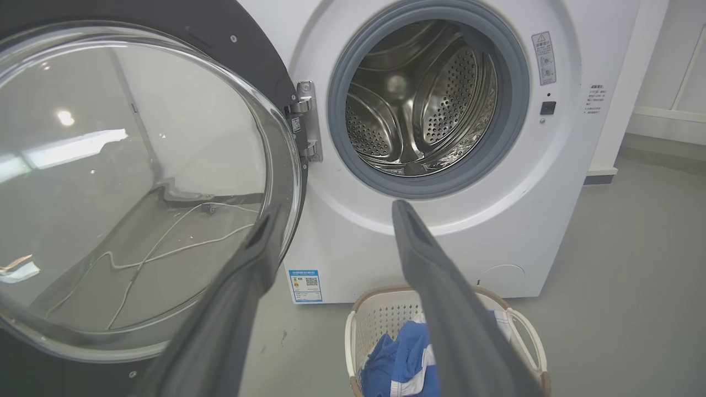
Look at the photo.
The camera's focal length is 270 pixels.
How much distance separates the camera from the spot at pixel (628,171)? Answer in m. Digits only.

1.217

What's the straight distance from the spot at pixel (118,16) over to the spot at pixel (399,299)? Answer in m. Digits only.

0.589

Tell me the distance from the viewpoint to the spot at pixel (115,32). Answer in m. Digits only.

0.213

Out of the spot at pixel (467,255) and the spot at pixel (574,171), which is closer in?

spot at pixel (574,171)

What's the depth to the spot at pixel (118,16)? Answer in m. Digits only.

0.217

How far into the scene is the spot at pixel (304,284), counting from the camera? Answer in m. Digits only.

0.646

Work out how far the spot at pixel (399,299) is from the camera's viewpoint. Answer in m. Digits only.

0.561

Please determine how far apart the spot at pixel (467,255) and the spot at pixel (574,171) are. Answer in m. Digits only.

0.257

